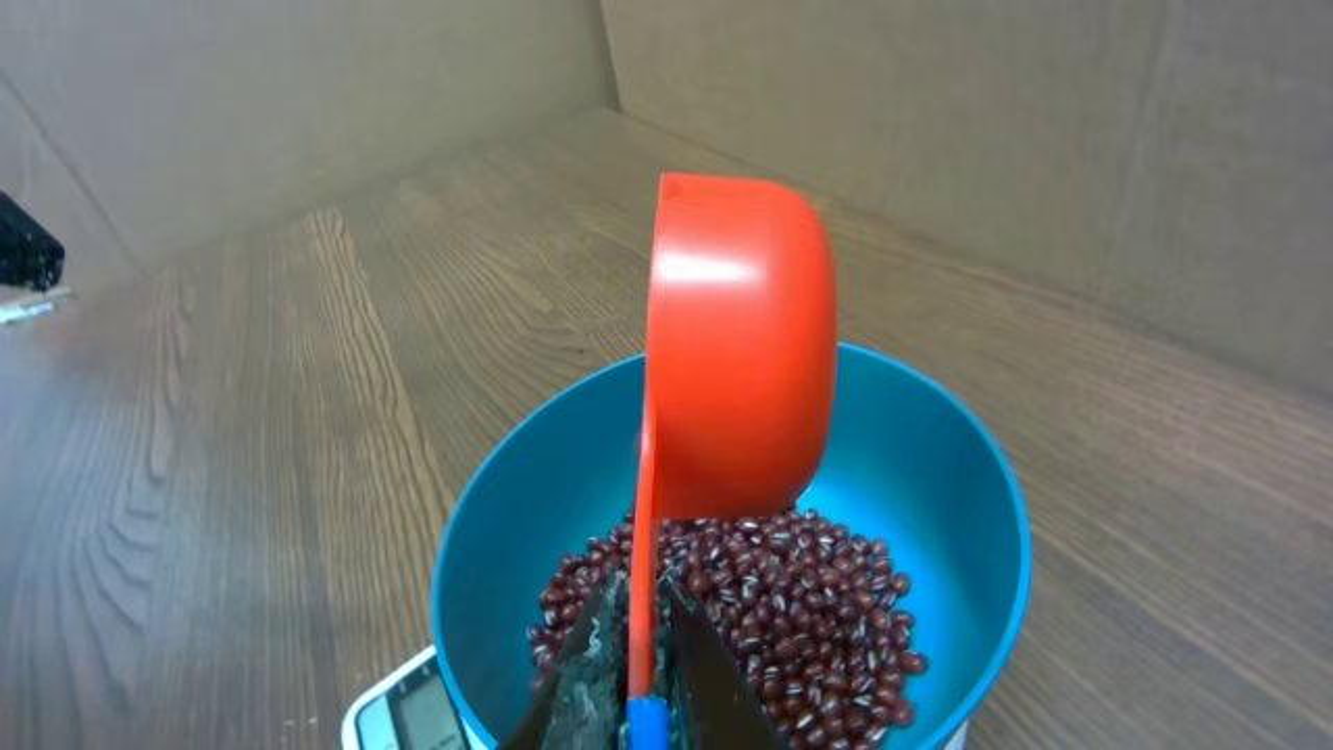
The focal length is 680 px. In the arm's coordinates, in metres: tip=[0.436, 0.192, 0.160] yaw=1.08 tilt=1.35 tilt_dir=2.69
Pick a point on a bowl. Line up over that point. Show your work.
Bowl: pixel (913, 482)
Spot straight below the gripper: (659, 619)
Error right in the image ~ 0.072 m
Error up in the image ~ 0.109 m
Image right, in the arm's axes = (cos(yaw), sin(yaw)) = (cos(1.08), sin(1.08)) = (0.471, 0.882)
Image up, in the arm's axes = (-sin(yaw), cos(yaw)) = (-0.882, 0.471)
Move = error right * image right + error up * image up = 0.072 * (0.471, 0.882) + 0.109 * (-0.882, 0.471) = (-0.062, 0.115) m
New position = tip + move = (0.436, 0.192) + (-0.062, 0.115) = (0.374, 0.307) m
Length of the move = sqrt((-0.062)**2 + 0.115**2) = 0.131 m
Lined up to begin with (within 0.02 m)? 0.131 >= 0.02, so no
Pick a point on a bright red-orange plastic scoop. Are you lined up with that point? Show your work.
Bright red-orange plastic scoop: pixel (742, 298)
Spot straight below the gripper: (659, 619)
Error right in the image ~ 0.016 m
Error up in the image ~ 0.025 m
Image right, in the arm's axes = (cos(yaw), sin(yaw)) = (cos(1.08), sin(1.08)) = (0.471, 0.882)
Image up, in the arm's axes = (-sin(yaw), cos(yaw)) = (-0.882, 0.471)
Move = error right * image right + error up * image up = 0.016 * (0.471, 0.882) + 0.025 * (-0.882, 0.471) = (-0.015, 0.026) m
New position = tip + move = (0.436, 0.192) + (-0.015, 0.026) = (0.421, 0.218) m
Length of the move = sqrt((-0.015)**2 + 0.026**2) = 0.030 m
Lined up (within 0.02 m)? 0.030 >= 0.02, so no
